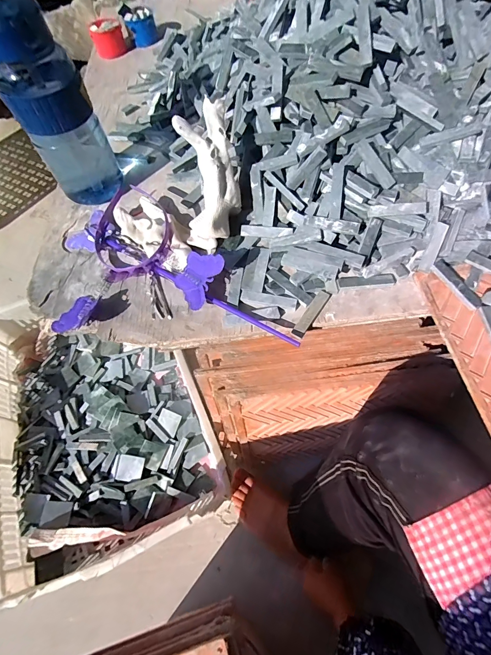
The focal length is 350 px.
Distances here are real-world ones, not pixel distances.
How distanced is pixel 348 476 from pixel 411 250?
0.867ft

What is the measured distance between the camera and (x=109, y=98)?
0.610m

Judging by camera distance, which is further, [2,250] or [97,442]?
[2,250]

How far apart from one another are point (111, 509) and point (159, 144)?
0.653 meters

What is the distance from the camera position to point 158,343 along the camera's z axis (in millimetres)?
382

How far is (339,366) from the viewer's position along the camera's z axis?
53.5 centimetres

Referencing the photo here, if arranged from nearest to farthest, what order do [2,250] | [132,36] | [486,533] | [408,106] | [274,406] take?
[486,533], [408,106], [274,406], [132,36], [2,250]

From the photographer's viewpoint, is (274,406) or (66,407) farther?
(66,407)

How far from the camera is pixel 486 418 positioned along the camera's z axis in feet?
1.052

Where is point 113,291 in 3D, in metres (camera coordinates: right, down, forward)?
(-0.154, -0.042, 0.412)

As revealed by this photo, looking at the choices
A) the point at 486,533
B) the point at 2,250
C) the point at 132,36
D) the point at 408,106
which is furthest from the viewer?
the point at 2,250

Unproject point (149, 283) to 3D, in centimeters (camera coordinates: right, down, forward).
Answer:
(-11.3, -5.3, 41.5)

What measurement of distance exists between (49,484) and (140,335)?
1.622 ft

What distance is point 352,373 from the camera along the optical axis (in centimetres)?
52.9

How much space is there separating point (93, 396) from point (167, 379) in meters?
0.162

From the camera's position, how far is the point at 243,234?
423mm

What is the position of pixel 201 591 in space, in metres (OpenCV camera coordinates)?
(-0.080, 0.477, 0.649)

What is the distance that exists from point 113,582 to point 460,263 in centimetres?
77.2

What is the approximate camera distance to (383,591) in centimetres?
64.7

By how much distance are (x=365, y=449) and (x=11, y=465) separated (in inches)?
26.84

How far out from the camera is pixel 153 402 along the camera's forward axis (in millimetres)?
798

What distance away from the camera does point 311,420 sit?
60.7 centimetres

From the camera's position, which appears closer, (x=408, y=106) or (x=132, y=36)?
(x=408, y=106)
